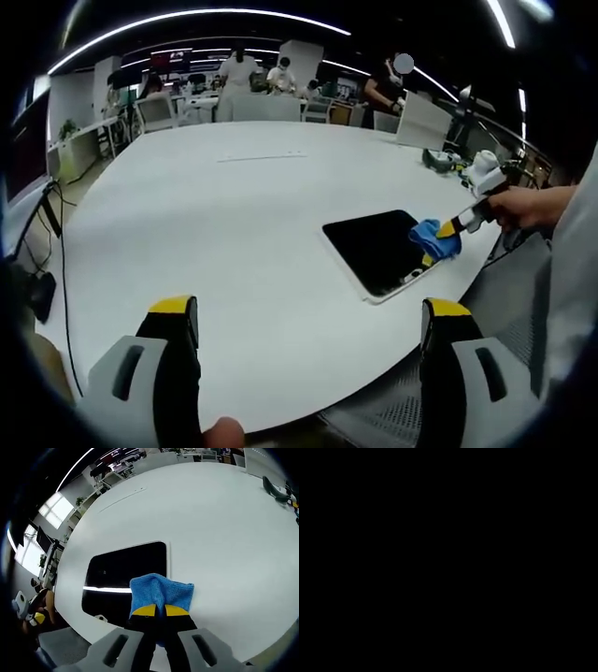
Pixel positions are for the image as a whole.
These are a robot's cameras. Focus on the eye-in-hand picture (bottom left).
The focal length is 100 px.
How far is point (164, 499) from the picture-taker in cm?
25.7

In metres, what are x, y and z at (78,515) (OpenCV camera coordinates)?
(-3.582, -2.171, 3.210)

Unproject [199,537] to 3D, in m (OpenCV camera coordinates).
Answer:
(0.080, -0.043, 0.161)

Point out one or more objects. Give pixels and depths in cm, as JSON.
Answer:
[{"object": "cleaning cloth", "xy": [160, 594], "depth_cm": 10.7}]

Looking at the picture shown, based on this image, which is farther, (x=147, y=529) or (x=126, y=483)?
(x=126, y=483)

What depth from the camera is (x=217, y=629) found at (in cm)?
8.9

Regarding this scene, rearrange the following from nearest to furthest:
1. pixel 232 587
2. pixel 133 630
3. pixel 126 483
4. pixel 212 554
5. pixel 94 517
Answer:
pixel 133 630
pixel 232 587
pixel 212 554
pixel 94 517
pixel 126 483

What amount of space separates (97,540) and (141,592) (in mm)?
275

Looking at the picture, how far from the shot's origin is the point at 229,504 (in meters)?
0.169

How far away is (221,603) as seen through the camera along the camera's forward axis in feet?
0.344

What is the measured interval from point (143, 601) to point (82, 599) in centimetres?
20.5

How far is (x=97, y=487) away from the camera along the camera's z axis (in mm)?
2673

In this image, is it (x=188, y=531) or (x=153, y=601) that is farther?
(x=188, y=531)

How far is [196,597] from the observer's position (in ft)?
0.401

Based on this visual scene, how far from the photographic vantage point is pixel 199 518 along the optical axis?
0.179m

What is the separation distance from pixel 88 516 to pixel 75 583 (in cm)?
56.4

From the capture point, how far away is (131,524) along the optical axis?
25.0 cm

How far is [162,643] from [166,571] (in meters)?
0.102
